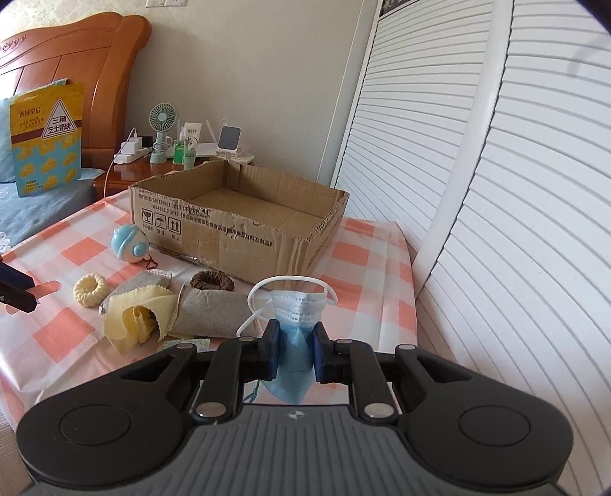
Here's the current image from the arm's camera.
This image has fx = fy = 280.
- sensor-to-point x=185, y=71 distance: 86.4 cm
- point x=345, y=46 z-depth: 87.2 cm
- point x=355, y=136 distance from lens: 94.5 cm
